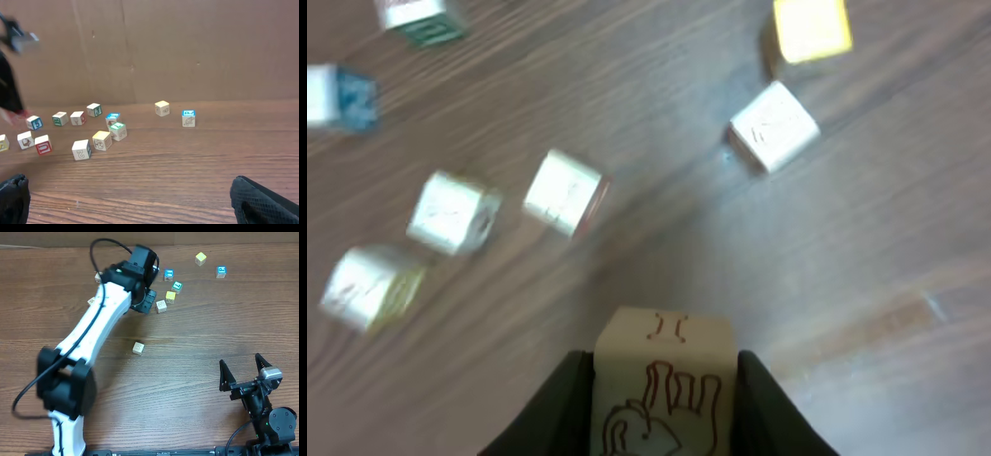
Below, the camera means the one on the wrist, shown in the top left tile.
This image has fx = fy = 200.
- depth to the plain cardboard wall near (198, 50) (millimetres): 562
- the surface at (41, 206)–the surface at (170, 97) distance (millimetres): 445
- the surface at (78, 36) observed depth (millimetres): 594
